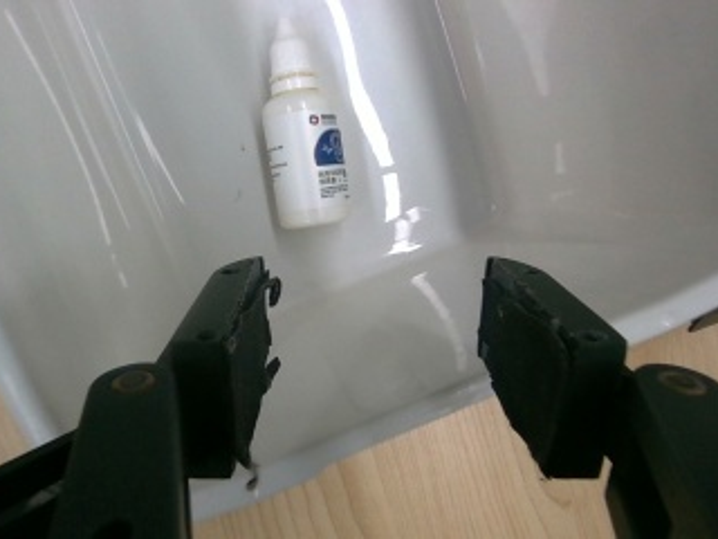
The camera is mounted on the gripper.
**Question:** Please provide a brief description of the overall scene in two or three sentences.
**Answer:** A small white bottle with a pointed cap and a partly blue label lies inside a glossy, light grey container. The container rests on a surface with a light wood grain. Two black gripper jaws extend into view from the lower left and lower right.

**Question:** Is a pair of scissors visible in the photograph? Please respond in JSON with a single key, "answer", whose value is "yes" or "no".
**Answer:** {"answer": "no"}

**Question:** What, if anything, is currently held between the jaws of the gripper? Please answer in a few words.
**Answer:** Nothing; the jaws are empty.

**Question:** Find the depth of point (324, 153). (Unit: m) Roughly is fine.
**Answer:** 0.20 metres

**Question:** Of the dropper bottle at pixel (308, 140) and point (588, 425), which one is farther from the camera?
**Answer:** The dropper bottle at pixel (308, 140)

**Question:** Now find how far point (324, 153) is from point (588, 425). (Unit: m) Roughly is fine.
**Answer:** 0.15 metres

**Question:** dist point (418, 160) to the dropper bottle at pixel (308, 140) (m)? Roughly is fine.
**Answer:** 0.05 metres

